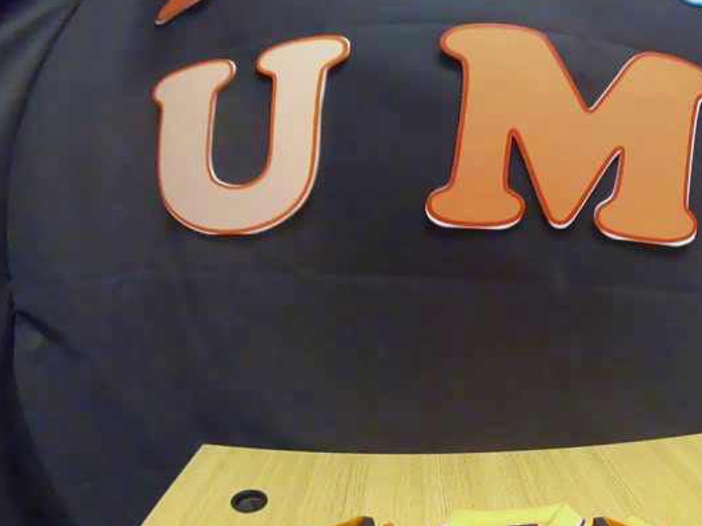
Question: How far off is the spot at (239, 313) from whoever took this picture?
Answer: 23.6 in

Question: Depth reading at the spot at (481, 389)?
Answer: 22.1 in

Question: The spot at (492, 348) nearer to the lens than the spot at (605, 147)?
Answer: no

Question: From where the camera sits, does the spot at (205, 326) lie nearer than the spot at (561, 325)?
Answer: no

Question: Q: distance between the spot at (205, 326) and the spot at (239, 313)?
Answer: 2.5 in

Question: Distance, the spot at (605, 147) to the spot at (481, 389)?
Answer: 16.4 in

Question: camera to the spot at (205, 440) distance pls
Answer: 26.1 in

